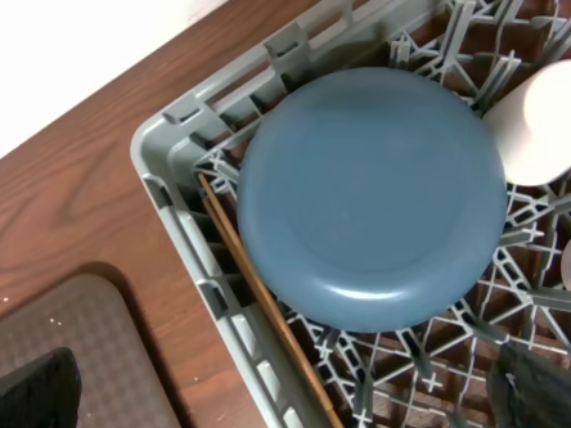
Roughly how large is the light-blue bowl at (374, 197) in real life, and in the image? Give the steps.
Physical size ≈ 17.8 cm
Edges: (239, 199), (506, 199)
Apparent size = 506 − 239 = 267 px
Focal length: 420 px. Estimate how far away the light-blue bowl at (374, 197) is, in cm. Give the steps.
Depth = focal length × physical size ÷ apparent size = 420 × 17.8 ÷ 267 = 28.0 cm
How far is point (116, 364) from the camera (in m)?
0.417
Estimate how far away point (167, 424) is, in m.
0.401
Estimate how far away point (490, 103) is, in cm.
33.8
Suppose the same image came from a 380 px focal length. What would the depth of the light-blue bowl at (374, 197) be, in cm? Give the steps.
Depth = focal length × physical size ÷ apparent size = 380 × 17.8 ÷ 267 = 25.3 cm
